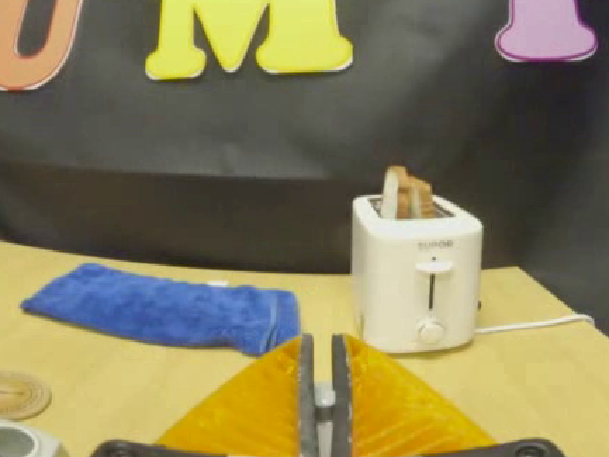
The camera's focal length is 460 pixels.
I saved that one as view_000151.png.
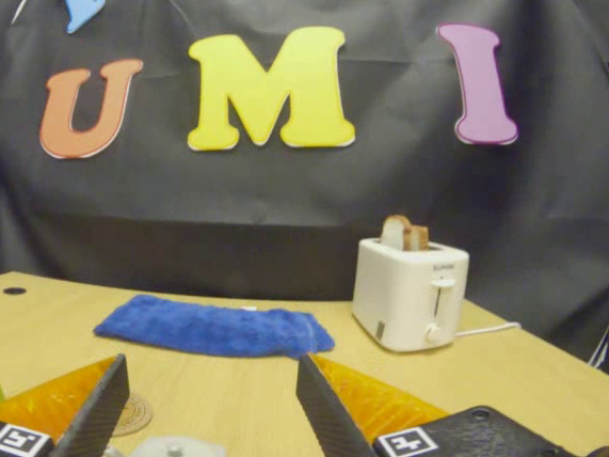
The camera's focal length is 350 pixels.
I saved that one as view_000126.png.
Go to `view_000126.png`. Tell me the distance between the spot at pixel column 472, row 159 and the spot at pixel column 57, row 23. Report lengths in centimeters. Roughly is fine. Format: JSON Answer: {"result_cm": 125}
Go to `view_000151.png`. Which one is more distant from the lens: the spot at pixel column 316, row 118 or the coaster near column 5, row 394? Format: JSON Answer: {"result": "spot at pixel column 316, row 118"}
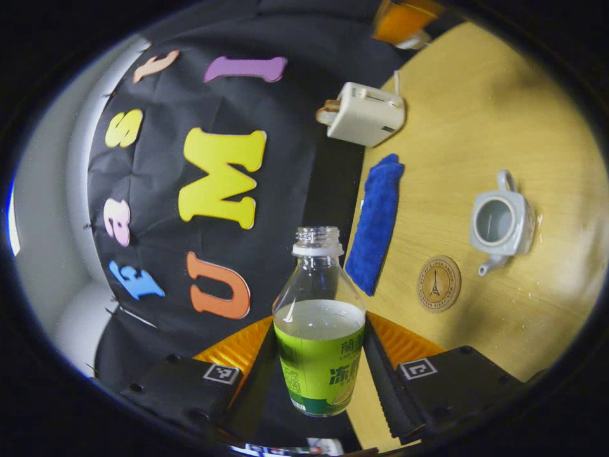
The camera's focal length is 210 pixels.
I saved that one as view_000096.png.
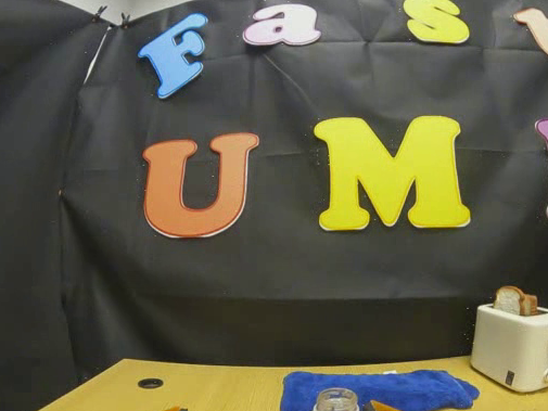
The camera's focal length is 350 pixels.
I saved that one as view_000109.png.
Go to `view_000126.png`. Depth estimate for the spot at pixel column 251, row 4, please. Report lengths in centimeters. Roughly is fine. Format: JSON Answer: {"result_cm": 70}
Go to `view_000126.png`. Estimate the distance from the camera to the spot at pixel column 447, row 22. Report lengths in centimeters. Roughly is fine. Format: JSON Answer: {"result_cm": 64}
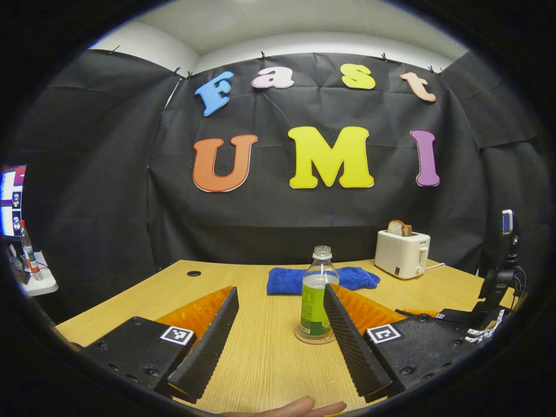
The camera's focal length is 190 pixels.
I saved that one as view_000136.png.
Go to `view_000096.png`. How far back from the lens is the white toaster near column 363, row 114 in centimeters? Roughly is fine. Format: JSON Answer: {"result_cm": 34}
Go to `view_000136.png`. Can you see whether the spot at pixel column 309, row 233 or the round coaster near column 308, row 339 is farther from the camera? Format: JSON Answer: {"result": "spot at pixel column 309, row 233"}
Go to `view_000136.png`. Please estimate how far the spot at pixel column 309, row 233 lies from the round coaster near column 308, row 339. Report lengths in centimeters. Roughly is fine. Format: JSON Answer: {"result_cm": 44}
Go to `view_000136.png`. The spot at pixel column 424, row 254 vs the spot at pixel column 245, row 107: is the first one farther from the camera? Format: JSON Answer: {"result": false}
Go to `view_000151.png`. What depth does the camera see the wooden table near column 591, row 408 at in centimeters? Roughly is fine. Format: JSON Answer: {"result_cm": 32}
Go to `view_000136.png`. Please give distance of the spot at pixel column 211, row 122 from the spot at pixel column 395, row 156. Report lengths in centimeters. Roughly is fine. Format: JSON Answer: {"result_cm": 82}
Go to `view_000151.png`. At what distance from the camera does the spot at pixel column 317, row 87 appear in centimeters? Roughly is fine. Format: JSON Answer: {"result_cm": 65}
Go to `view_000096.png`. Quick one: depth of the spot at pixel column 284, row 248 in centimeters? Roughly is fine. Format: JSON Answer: {"result_cm": 59}
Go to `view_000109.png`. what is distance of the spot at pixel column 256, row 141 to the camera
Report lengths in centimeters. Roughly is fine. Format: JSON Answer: {"result_cm": 76}
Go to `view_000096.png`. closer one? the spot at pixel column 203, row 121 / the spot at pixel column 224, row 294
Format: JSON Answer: {"result": "spot at pixel column 203, row 121"}
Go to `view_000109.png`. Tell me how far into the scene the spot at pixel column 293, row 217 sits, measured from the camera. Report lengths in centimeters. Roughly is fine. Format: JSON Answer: {"result_cm": 70}
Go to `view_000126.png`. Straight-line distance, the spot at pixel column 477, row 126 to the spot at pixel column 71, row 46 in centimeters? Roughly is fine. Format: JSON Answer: {"result_cm": 110}
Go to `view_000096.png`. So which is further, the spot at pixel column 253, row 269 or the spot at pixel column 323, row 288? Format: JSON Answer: {"result": "spot at pixel column 253, row 269"}
